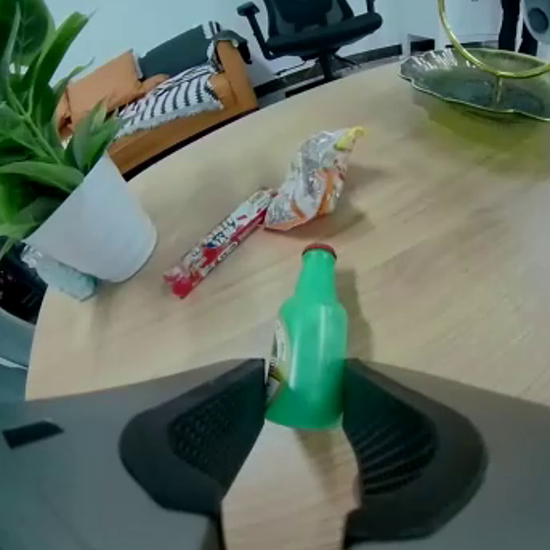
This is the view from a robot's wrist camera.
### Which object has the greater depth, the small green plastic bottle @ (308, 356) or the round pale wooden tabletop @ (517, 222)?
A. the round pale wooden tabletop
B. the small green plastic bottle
A

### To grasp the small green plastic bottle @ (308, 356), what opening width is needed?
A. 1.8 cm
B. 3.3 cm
B

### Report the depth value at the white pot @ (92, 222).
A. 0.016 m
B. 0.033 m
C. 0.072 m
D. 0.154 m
D

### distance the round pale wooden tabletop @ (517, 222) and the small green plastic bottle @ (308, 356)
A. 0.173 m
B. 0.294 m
A

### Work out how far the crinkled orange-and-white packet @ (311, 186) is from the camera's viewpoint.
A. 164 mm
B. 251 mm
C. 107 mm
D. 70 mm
A

